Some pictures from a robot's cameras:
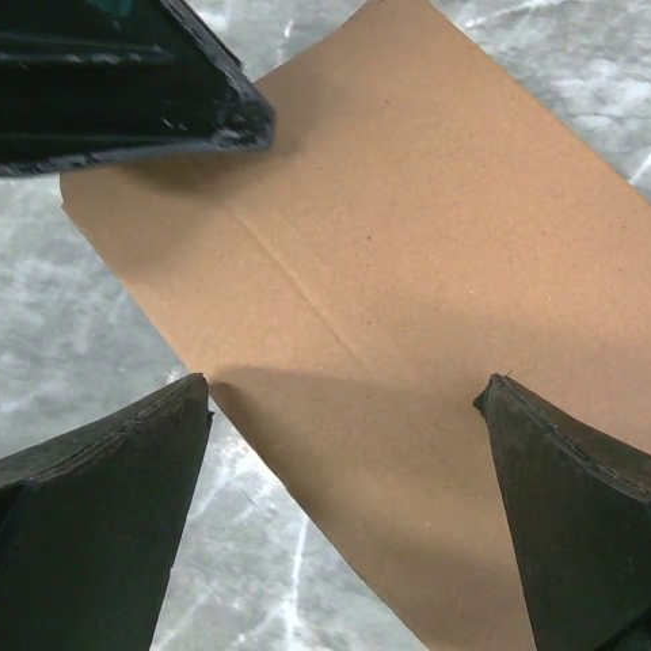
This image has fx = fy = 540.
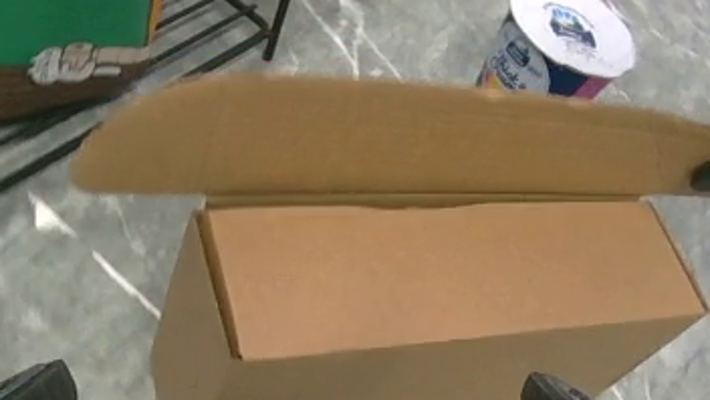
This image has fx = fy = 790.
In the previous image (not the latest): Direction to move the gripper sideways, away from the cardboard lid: left.
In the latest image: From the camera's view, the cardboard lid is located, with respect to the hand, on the left.
